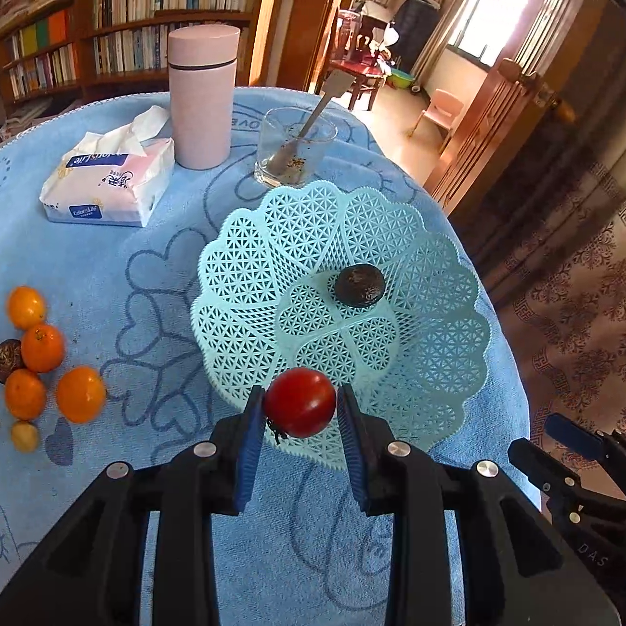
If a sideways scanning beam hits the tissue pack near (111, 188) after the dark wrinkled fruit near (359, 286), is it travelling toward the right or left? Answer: left
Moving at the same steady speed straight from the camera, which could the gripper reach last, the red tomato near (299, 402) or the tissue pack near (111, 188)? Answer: the tissue pack
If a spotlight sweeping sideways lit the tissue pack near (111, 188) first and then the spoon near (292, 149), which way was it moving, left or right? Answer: right
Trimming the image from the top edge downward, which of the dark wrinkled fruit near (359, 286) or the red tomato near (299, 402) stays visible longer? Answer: the red tomato
